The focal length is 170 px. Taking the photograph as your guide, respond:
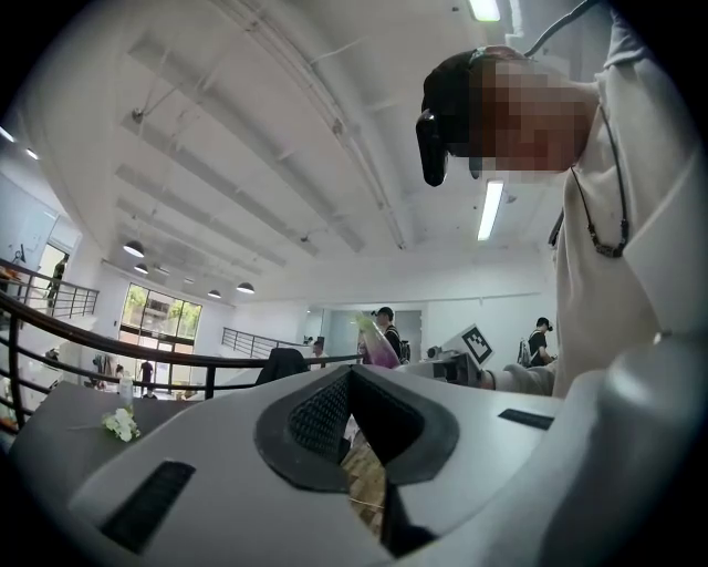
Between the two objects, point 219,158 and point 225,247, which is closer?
point 219,158

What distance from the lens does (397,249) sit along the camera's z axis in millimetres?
4066

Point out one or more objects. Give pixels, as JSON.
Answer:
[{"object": "thin dark cord", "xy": [623, 208]}]

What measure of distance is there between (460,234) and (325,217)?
9.317 ft

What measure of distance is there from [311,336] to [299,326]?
91.4 centimetres

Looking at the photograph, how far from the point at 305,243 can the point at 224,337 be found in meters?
5.741

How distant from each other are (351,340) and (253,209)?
190.88 inches

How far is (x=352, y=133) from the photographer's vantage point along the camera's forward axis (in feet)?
5.094

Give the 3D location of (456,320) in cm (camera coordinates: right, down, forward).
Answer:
(208.9, 75.9, 296.7)

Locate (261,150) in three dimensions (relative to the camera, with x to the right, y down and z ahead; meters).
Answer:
(-1.312, -1.943, 1.893)

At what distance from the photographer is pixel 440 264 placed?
3.427 metres

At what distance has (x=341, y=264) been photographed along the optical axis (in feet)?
15.920

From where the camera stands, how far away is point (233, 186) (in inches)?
106.73

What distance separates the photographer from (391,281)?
3.945 meters

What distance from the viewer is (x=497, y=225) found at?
2474 mm

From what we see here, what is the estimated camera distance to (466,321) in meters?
2.853

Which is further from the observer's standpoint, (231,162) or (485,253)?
(485,253)

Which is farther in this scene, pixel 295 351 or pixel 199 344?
pixel 199 344
